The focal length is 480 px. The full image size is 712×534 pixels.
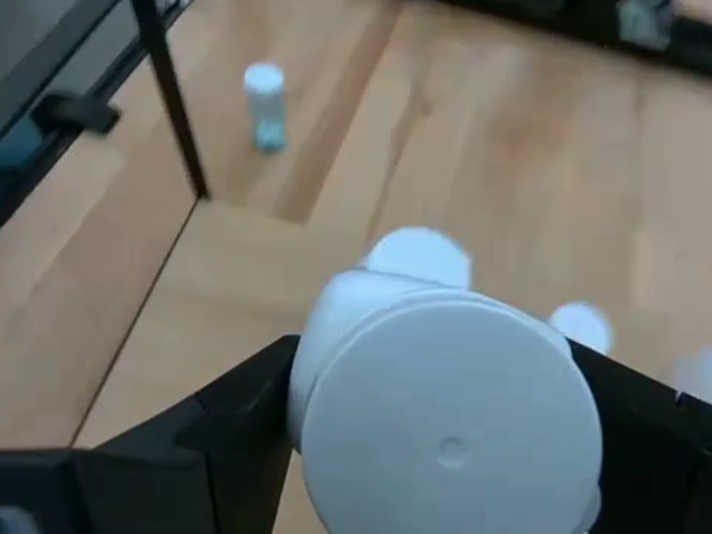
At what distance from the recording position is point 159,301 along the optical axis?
0.25m

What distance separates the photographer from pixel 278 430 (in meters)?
0.09

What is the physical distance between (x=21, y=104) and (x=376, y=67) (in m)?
0.34

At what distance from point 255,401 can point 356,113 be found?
0.36m

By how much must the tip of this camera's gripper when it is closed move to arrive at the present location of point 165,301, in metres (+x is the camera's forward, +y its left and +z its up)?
(0.144, 0.113, 0.001)

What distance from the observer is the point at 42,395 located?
0.27m

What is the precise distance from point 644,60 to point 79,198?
1.714 feet

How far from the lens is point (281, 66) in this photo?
418mm

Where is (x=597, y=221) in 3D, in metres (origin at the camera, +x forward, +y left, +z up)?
(0.363, -0.186, 0.035)

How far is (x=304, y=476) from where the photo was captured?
63mm

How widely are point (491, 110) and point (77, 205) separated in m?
0.33

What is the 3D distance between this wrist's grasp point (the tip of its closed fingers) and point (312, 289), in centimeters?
15.9

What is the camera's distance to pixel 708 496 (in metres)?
0.06

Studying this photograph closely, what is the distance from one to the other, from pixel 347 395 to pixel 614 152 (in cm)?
42.1

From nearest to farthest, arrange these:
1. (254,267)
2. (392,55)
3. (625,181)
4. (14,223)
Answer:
(254,267)
(14,223)
(625,181)
(392,55)

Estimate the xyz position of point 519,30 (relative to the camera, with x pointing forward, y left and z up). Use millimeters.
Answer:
(475, -164, 237)

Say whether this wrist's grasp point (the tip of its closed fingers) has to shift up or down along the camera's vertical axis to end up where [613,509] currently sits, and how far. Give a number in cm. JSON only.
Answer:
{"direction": "down", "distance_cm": 1.9}

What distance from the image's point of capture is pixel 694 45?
18.06 inches

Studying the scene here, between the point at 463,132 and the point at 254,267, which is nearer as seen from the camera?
the point at 254,267

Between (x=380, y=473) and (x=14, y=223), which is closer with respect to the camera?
(x=380, y=473)

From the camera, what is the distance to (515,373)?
0.07m

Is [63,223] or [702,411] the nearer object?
[702,411]

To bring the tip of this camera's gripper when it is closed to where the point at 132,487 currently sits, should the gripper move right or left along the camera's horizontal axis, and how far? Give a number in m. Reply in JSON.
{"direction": "left", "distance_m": 0.034}

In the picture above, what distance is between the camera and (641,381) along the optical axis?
77 mm

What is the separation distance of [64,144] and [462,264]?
31.9 centimetres

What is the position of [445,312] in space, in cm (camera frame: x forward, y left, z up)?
(6.5, -1.2, -0.6)

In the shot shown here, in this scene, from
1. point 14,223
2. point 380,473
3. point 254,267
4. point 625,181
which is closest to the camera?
point 380,473
